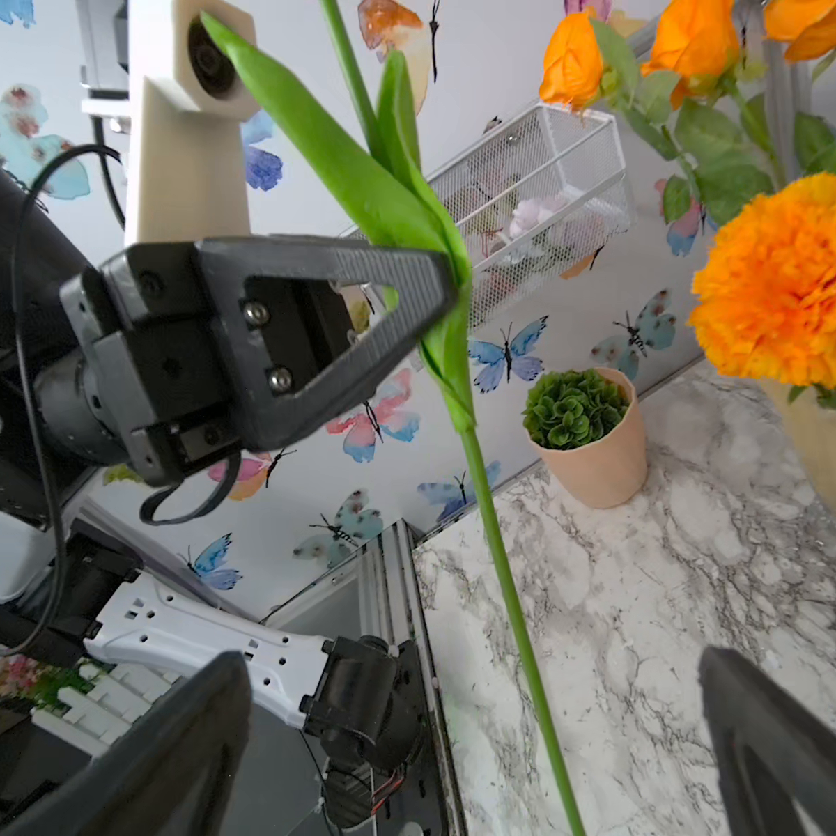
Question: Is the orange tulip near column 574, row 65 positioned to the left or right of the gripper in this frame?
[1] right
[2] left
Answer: 1

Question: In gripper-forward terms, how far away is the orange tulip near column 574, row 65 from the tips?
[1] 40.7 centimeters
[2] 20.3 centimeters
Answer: 1

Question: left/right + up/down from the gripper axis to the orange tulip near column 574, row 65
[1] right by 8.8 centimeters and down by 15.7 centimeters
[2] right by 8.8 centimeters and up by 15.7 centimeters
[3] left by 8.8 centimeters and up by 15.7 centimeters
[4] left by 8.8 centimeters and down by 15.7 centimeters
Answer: 2

